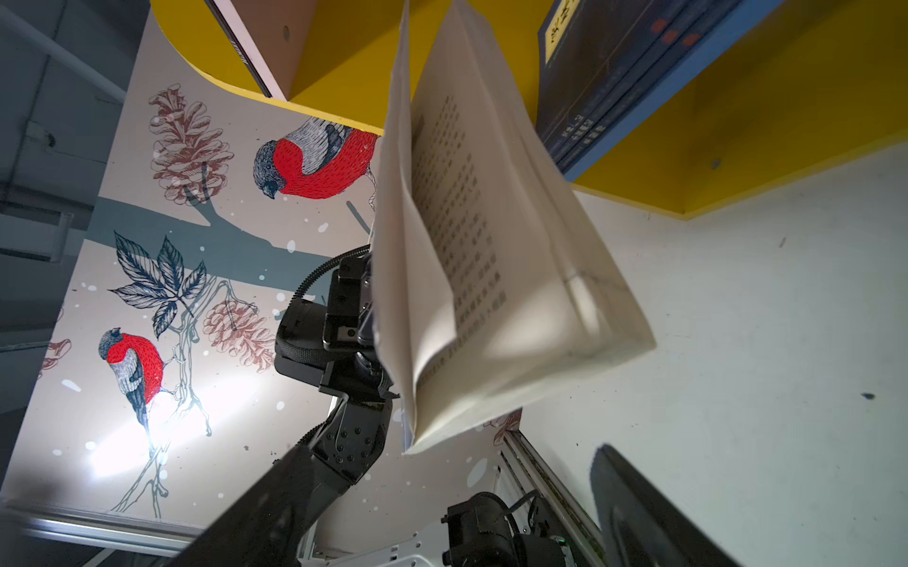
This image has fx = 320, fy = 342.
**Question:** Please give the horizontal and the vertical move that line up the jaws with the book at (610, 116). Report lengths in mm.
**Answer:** 110 to the right; 82 up

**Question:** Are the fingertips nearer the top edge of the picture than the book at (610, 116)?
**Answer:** no

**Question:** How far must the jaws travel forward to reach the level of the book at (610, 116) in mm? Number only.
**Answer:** 177

